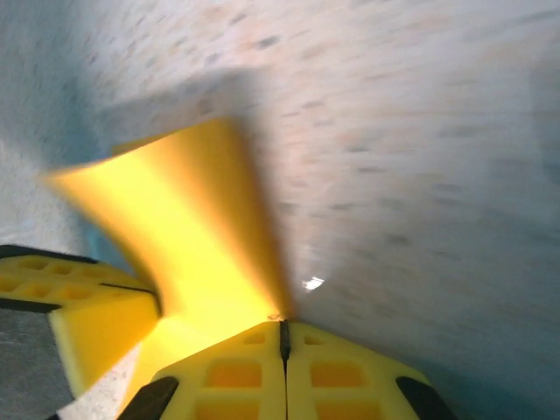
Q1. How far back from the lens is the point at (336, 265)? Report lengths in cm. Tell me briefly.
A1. The camera depth at the point at (336, 265) is 8.0cm.

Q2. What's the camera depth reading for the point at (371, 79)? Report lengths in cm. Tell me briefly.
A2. The point at (371, 79) appears at a camera distance of 6.5cm.

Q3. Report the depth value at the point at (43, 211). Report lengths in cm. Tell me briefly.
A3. From the lens, the point at (43, 211) is about 23.9cm away.

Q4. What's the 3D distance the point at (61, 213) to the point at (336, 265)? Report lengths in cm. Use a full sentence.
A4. As the crow flies, the point at (61, 213) to the point at (336, 265) is 20.1cm.

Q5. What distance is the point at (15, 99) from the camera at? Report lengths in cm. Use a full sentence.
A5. The z-distance from the camera to the point at (15, 99) is 22.7cm.

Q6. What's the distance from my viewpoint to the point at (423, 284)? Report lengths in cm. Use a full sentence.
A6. As far as I can tell, the point at (423, 284) is 6.7cm from the camera.

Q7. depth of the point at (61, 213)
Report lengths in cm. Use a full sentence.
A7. The image puts the point at (61, 213) at a depth of 21.3cm.

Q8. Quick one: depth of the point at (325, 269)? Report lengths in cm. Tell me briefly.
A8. From the lens, the point at (325, 269) is about 8.2cm away.

